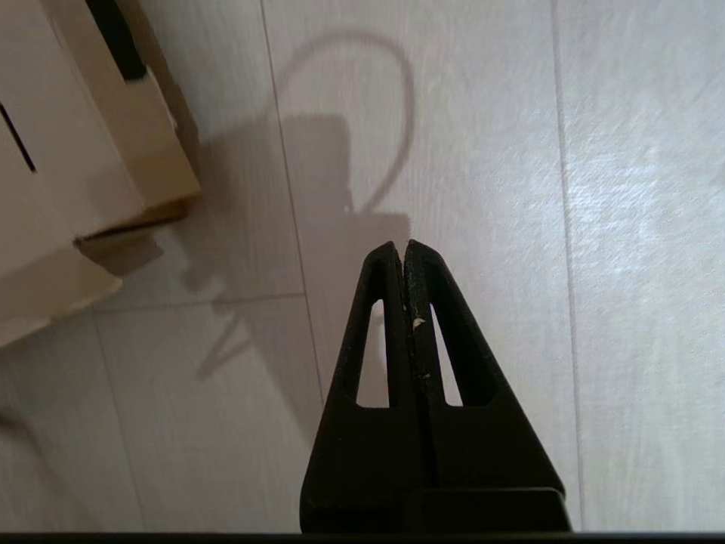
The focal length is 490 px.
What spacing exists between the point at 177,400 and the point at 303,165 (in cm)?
24.8

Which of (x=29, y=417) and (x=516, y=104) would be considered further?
(x=29, y=417)

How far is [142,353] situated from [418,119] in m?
0.320

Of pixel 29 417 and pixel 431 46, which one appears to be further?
pixel 29 417

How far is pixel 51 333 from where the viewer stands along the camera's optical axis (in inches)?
18.19

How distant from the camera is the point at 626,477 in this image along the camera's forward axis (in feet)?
1.269

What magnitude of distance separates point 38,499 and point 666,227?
0.645 meters

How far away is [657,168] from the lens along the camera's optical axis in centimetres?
33.4

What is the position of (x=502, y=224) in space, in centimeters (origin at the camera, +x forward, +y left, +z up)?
(36.2, -10.4, 3.5)

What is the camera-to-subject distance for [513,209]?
35.7 cm

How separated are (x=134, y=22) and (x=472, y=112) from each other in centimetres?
26.7

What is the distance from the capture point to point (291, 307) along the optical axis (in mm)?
408

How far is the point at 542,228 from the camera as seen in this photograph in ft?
1.170

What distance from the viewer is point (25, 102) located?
27.2cm

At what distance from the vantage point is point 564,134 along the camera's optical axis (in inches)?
13.39

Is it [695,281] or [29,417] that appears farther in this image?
[29,417]

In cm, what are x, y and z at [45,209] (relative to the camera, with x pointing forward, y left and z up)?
(28.1, 18.5, 3.6)

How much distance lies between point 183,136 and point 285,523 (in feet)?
1.189

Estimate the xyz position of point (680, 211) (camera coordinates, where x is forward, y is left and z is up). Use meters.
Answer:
(0.337, -0.220, 0.042)

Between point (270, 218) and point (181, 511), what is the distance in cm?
31.1

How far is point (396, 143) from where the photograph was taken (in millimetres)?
363
